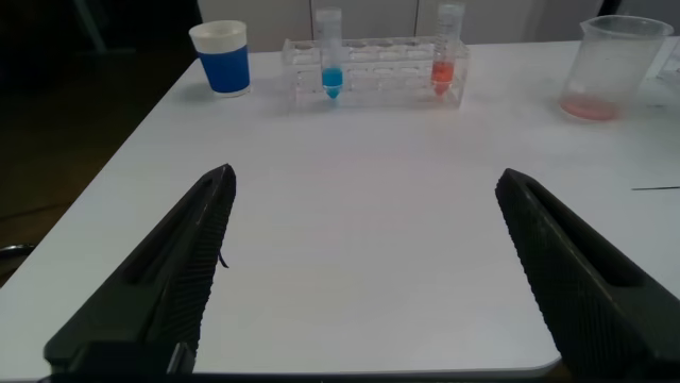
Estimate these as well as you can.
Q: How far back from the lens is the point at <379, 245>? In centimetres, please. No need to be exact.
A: 29cm
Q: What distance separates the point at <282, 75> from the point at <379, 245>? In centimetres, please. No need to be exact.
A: 39cm
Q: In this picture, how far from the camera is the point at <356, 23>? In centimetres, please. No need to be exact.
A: 130cm
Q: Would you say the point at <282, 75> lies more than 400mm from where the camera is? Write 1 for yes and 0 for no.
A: 1
